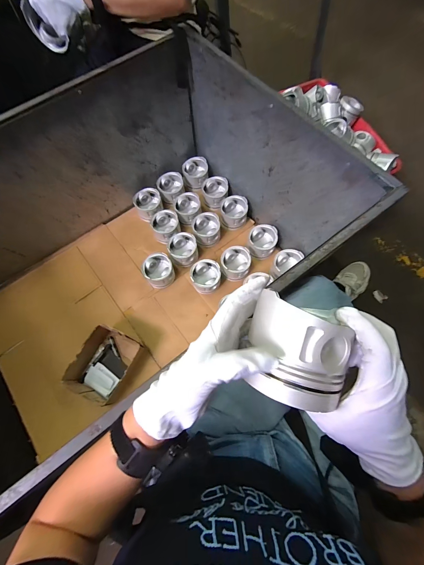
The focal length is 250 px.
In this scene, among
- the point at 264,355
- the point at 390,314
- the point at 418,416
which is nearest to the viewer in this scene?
the point at 264,355

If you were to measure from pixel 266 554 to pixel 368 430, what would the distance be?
13.3 cm

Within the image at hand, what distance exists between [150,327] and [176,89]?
76.6cm

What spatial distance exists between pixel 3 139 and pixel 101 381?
0.702 meters

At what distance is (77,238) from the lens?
1.011 m

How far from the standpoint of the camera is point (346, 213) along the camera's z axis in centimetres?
60.4

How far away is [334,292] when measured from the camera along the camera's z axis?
18.36 inches

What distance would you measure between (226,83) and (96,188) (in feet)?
1.743

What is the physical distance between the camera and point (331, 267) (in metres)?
1.084

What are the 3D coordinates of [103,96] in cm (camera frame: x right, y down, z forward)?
(-29.2, -50.4, 67.7)

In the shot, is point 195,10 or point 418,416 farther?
point 418,416

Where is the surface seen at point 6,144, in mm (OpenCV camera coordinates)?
(-516, -346, 629)

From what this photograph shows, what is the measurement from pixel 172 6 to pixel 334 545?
0.958 metres

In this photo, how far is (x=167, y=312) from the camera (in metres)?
0.897

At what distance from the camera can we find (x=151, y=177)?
3.273ft

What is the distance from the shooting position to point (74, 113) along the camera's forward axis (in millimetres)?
659

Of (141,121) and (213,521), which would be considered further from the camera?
(141,121)

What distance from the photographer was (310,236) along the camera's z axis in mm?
772

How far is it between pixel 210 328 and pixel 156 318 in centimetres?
67.7

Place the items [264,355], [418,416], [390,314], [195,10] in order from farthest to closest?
[390,314]
[418,416]
[195,10]
[264,355]

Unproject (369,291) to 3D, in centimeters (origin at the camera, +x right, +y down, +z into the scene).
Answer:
(68.8, 4.1, 109.5)

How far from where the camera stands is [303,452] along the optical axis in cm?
39.4

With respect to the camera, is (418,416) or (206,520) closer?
(206,520)
